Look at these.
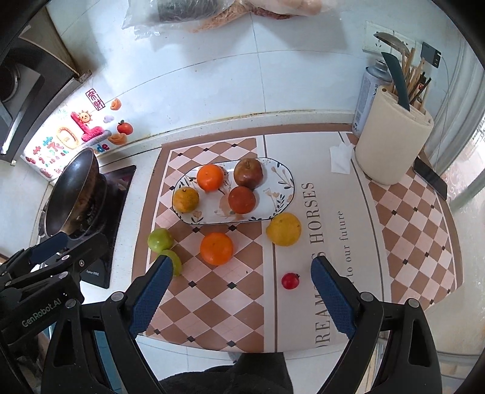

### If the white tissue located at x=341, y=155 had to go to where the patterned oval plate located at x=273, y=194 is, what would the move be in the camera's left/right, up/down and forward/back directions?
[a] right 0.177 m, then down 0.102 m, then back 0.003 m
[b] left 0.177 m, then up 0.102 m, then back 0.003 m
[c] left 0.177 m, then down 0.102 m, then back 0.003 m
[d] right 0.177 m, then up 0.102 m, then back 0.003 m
[c]

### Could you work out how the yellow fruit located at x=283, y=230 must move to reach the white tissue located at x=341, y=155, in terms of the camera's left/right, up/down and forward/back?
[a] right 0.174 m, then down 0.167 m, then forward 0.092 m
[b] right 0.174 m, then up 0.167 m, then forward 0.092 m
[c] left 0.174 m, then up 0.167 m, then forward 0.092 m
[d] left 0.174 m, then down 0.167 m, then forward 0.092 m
[b]

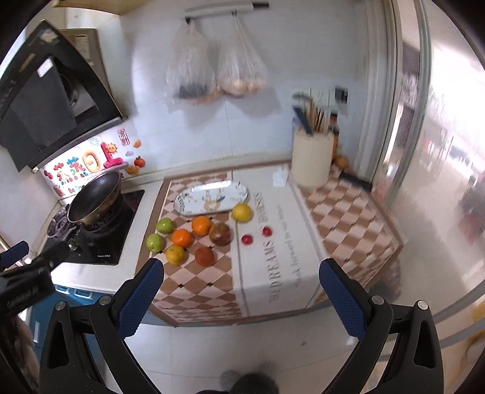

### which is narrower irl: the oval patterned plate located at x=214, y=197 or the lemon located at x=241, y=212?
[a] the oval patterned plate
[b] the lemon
[b]

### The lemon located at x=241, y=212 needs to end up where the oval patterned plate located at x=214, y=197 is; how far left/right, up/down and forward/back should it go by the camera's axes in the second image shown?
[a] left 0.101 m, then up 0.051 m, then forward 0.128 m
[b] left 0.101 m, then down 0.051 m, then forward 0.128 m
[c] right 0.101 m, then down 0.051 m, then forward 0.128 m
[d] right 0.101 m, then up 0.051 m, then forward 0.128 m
[a]

